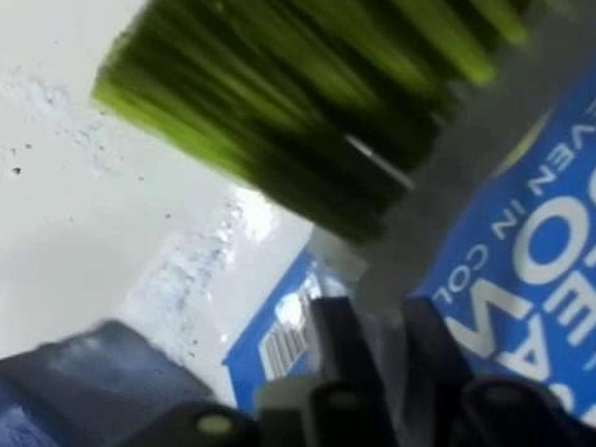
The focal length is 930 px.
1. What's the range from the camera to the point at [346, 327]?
Around 6.1 in.
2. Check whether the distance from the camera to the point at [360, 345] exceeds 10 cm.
Yes
